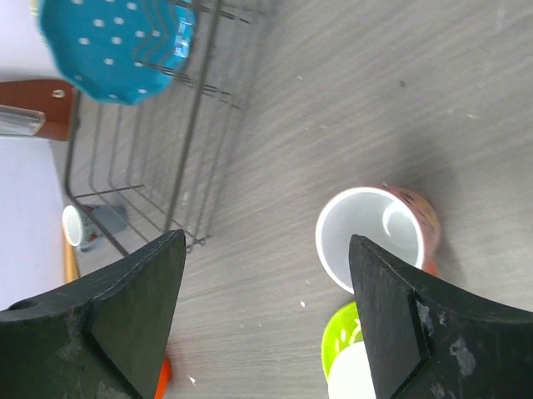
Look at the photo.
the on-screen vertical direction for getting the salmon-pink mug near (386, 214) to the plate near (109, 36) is up
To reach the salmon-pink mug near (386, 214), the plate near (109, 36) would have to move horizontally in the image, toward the right.
